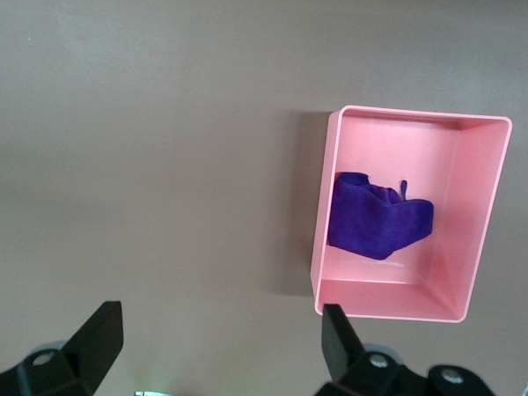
Left or right of the gripper: the purple cloth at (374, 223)? Tell me briefly.
From what I can see, right.
